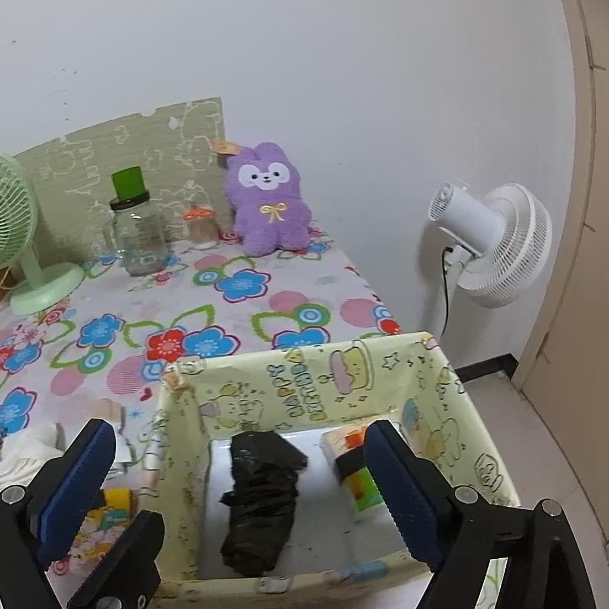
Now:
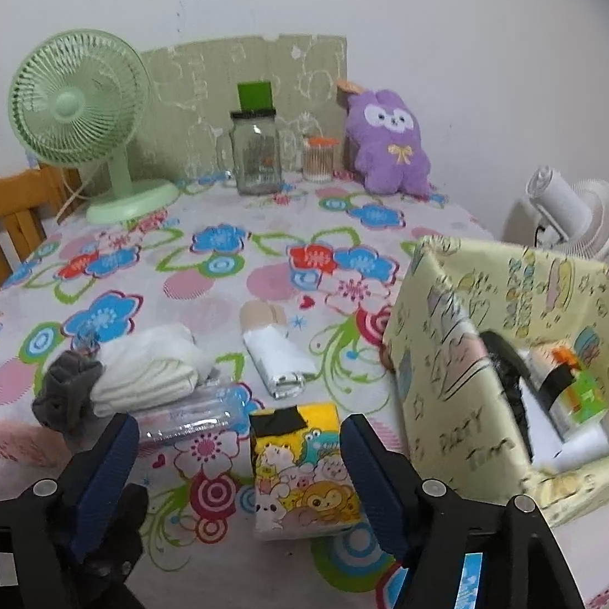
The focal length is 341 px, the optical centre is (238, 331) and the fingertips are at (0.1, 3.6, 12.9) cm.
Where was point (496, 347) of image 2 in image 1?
[256, 445]
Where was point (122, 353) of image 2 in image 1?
[9, 449]
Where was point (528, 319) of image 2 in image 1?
[319, 406]
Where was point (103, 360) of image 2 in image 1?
[1, 453]
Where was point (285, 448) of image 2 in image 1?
[92, 518]
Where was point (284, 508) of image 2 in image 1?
[85, 558]
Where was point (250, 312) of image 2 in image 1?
[96, 410]
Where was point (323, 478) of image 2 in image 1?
[108, 541]
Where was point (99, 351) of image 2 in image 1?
[2, 444]
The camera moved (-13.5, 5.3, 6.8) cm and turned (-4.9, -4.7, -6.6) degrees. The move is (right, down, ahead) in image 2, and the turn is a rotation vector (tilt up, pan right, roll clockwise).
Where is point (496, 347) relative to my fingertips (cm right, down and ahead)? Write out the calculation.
Match in image 1: (256, 445)
Lens distortion: too large to triangulate
Estimated depth ≈ 16.2 cm
Right of the camera ≈ 15.6 cm
Down from the camera ≈ 1.0 cm
From the fingertips = (right, down, depth) - fingertips = (15.6, 1.0, 16.2) - (0.1, 3.6, 12.9) = (15.5, -2.6, 3.3) cm
Would the fingertips close on that exact spot? no
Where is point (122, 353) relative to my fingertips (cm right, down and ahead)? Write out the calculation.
Match in image 1: (9, 449)
Lens distortion: too large to triangulate
Estimated depth ≈ 22.7 cm
Right of the camera ≈ -8.1 cm
Down from the camera ≈ 1.5 cm
From the fingertips = (right, down, depth) - fingertips = (-8.1, 1.5, 22.7) - (0.1, 3.6, 12.9) = (-8.2, -2.1, 9.8) cm
Would the fingertips close on that exact spot? no
